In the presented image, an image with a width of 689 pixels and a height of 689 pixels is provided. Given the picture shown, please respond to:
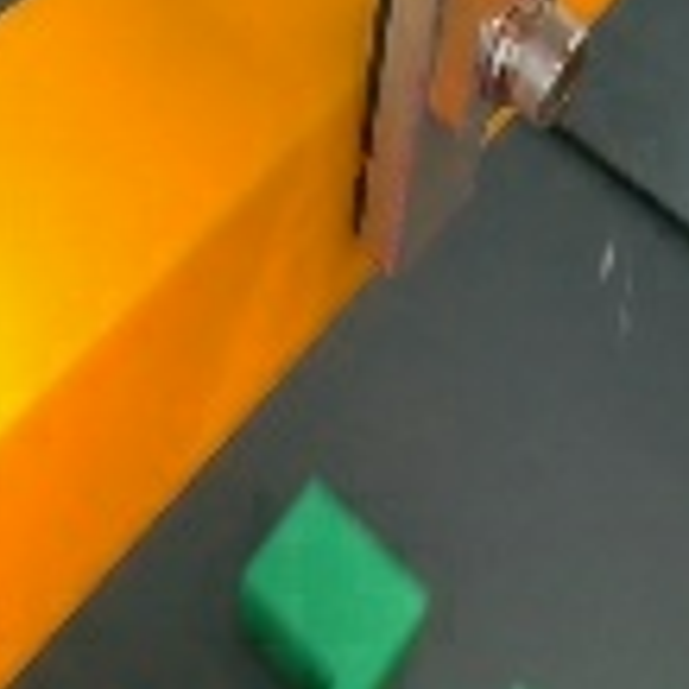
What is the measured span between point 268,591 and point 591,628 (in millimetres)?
141

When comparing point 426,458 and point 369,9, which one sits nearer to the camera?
point 369,9

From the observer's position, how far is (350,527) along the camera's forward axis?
41.2cm

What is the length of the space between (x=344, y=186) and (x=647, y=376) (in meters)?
0.388

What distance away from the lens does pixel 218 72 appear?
0.132 meters

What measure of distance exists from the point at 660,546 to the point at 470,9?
372 mm

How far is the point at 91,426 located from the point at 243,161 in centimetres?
3.2

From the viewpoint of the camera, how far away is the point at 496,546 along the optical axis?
0.450 metres

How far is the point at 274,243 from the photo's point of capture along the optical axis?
0.440 feet

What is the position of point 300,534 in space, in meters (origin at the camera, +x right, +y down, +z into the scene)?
(-0.019, 0.058, 0.408)

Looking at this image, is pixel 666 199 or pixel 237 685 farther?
pixel 666 199

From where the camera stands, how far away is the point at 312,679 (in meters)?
0.397

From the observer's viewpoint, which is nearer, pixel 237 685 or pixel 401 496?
pixel 237 685

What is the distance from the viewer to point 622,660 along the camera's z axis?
43.2 cm

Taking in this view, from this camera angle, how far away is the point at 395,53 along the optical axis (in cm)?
12.6

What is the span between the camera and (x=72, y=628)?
411 mm

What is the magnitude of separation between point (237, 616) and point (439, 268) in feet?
0.585

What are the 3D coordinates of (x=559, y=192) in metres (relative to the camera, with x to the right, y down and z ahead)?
(0.115, -0.062, 0.551)

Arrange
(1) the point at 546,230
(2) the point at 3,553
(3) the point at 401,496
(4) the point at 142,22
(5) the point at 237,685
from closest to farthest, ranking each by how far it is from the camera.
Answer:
(2) the point at 3,553, (4) the point at 142,22, (5) the point at 237,685, (3) the point at 401,496, (1) the point at 546,230

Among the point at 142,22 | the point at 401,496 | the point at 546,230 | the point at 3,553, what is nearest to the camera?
the point at 3,553

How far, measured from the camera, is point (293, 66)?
0.135 m

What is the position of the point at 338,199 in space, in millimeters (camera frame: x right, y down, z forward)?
(-1, -16, 143)

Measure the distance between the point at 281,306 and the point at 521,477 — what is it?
0.338 metres
